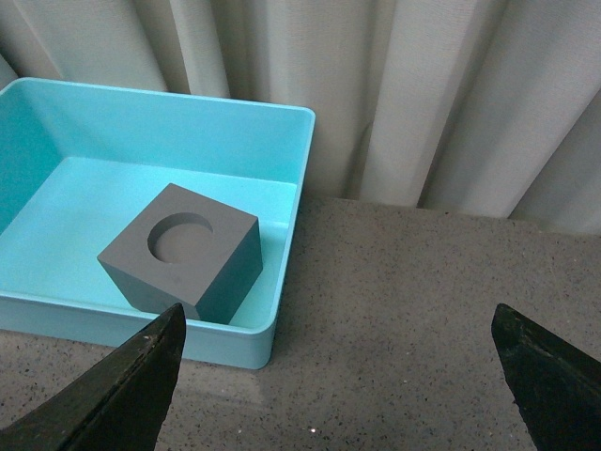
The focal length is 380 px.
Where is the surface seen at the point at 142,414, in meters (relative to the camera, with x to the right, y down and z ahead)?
(-0.033, 0.039, 0.077)

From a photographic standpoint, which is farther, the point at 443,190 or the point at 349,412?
the point at 443,190

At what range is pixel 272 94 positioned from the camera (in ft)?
1.232

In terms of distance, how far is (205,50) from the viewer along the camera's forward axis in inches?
13.25

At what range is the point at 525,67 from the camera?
1.057 feet

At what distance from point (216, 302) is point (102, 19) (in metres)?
0.262

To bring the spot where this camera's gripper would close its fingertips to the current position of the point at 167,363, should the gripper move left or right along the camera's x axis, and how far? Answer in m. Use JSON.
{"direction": "left", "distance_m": 0.039}

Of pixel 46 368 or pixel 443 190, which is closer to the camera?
pixel 46 368

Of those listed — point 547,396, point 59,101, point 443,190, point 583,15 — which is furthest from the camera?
point 443,190

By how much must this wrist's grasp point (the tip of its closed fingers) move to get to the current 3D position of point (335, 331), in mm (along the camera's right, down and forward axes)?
(22, 67, 231)

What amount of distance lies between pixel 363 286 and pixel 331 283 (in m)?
0.032

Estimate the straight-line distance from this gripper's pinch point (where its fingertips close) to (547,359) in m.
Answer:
0.050

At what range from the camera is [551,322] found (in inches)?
13.52

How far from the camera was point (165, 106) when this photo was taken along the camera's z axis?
15.14 inches

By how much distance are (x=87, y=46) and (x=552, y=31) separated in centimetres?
39.9

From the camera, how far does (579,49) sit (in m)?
0.284

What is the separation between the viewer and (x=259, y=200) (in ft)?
1.389

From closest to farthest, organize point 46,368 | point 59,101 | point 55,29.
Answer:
point 46,368, point 55,29, point 59,101

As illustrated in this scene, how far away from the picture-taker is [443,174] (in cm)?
45.2

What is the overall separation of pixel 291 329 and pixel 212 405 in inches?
3.46

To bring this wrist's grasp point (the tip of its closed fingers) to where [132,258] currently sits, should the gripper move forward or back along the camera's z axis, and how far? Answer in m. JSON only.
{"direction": "forward", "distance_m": 0.175}

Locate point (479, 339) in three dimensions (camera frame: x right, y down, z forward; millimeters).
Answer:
(158, 98, 331)

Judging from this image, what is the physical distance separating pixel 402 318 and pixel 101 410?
1.013 ft

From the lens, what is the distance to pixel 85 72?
1.215 ft

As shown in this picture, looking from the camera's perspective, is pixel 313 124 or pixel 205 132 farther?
pixel 205 132

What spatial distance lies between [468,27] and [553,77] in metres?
0.097

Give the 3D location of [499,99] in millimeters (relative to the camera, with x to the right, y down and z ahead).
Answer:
(188, -125, 353)
